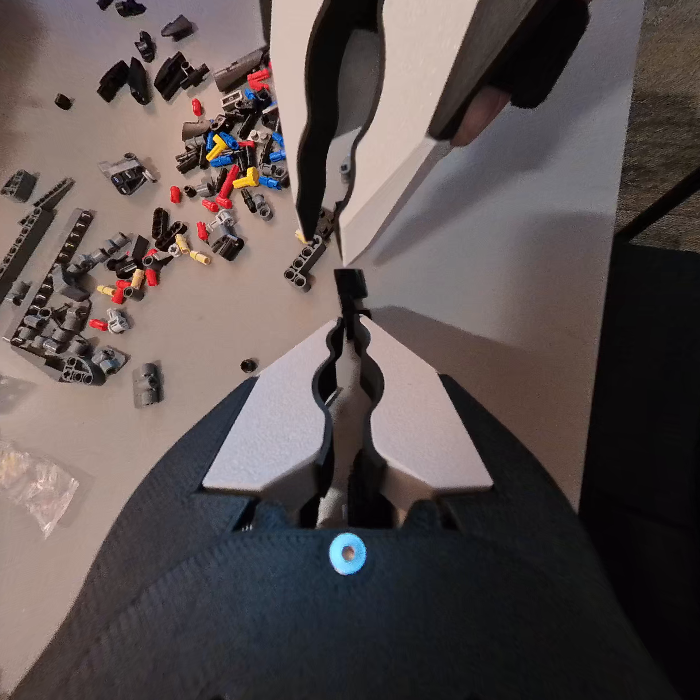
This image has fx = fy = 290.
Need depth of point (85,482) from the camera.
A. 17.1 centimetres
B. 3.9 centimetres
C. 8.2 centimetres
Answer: A
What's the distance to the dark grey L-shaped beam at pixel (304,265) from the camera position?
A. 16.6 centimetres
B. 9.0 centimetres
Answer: A
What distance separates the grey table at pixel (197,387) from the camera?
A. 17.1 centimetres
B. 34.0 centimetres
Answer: A
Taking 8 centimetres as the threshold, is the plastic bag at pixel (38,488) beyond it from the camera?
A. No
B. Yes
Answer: B
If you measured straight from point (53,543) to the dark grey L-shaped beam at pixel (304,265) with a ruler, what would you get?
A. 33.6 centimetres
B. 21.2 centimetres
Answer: B
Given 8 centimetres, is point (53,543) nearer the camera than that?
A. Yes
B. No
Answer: B
